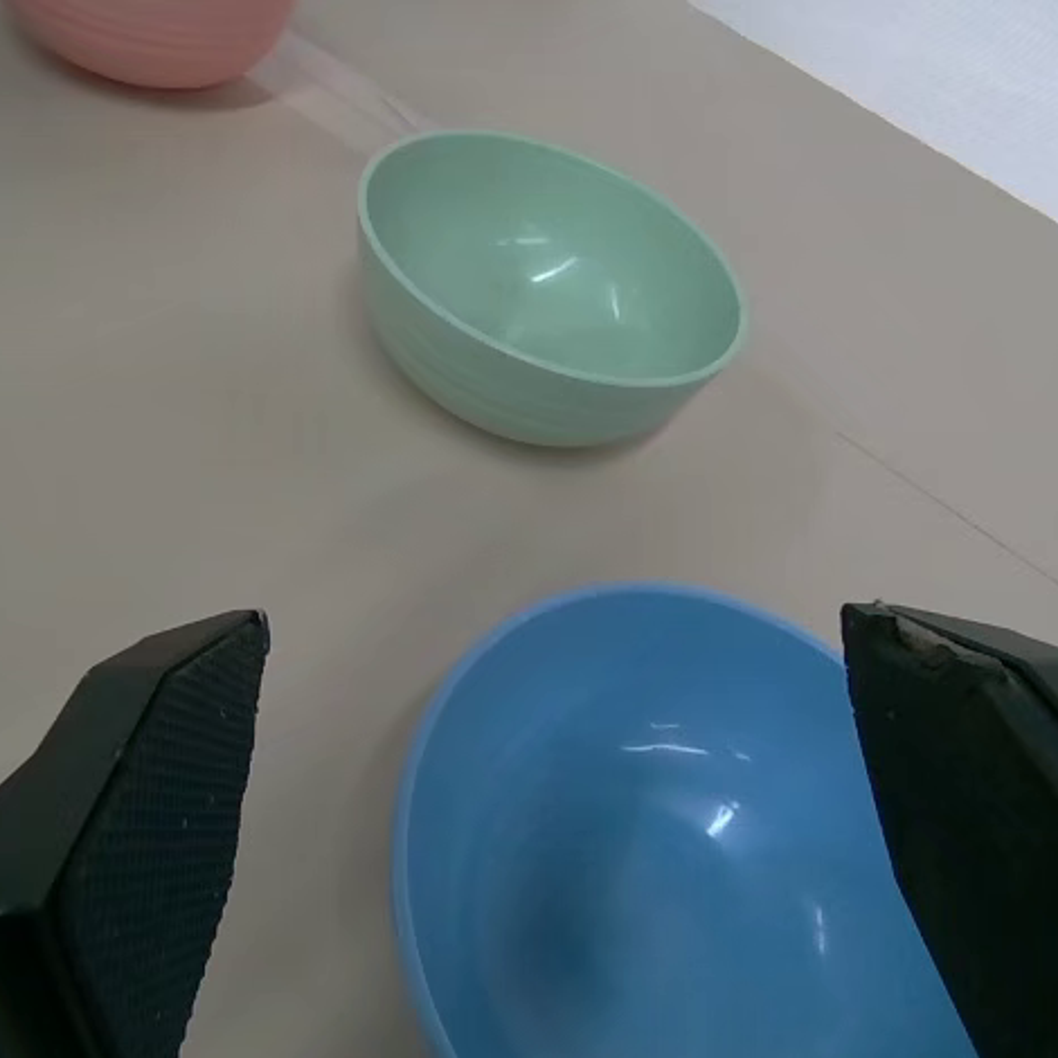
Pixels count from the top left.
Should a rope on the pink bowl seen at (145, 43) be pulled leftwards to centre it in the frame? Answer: No.
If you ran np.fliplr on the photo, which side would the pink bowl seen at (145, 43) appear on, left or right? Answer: Right.
